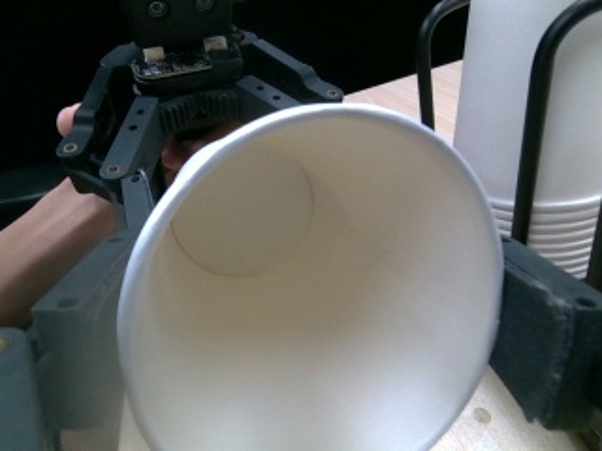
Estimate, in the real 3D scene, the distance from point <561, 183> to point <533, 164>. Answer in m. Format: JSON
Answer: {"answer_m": 0.019}
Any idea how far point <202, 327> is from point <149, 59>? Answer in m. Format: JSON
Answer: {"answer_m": 0.133}
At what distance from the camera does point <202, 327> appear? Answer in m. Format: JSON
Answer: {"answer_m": 0.098}
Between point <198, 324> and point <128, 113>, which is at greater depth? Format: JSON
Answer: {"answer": "point <128, 113>"}
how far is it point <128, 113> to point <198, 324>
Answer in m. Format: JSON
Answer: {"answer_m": 0.102}
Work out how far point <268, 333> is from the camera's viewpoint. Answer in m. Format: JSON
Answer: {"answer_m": 0.112}
